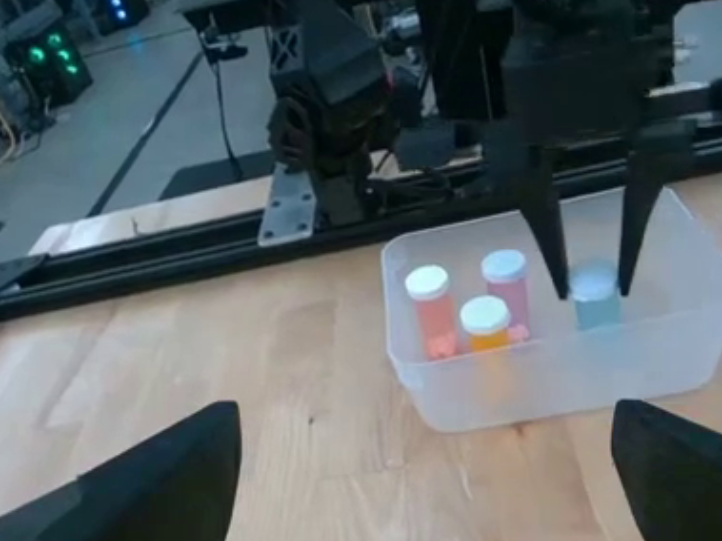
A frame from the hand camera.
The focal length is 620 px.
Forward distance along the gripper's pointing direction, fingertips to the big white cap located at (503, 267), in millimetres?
257 millimetres
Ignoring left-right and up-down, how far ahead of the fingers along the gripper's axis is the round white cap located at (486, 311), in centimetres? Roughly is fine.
22 centimetres
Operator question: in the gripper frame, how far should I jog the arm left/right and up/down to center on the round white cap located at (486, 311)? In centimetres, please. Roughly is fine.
5 centimetres to the right and 5 centimetres down
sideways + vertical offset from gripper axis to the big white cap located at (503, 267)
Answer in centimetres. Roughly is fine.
7 centimetres to the right and 4 centimetres down
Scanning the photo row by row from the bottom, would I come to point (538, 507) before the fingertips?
yes
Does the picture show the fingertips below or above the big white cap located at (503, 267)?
below
